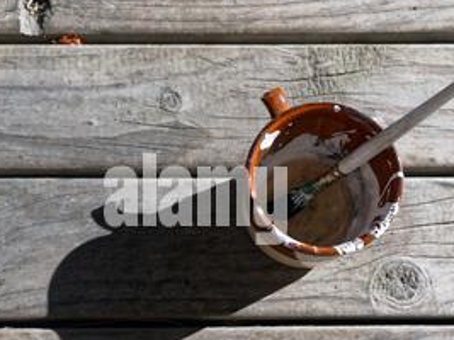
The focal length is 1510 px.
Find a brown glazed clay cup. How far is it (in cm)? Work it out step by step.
Pixel: (327, 150)
Opposite edges: (279, 89), (351, 252)
Apparent span = sqrt((351 - 279)^2 + (252 - 89)^2) = 178 px
True span: about 12.4 cm
Depth = focal length * true span / apparent span = 1510 * 12.4 / 178 = 105.2 cm
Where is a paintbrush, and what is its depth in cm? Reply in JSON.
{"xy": [391, 133], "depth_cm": 100.1}
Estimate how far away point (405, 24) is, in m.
1.140
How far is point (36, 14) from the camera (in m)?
1.135
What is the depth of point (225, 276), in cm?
110.4
